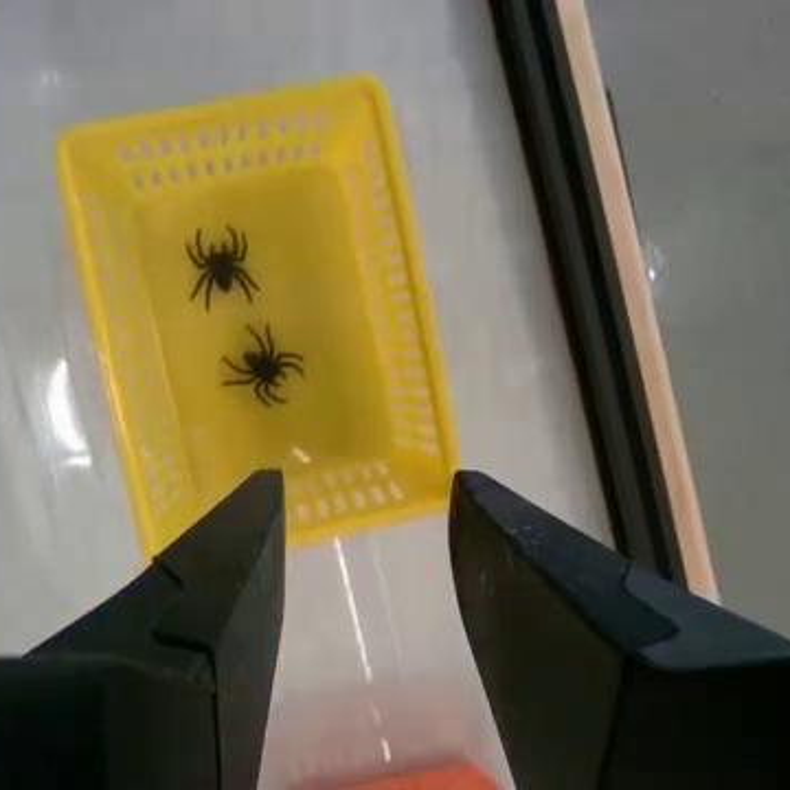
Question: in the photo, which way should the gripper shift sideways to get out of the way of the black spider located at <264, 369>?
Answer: right

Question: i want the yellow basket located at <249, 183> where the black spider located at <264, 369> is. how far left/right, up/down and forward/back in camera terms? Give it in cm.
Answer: 0.6 right, 7.4 down, 0.8 forward

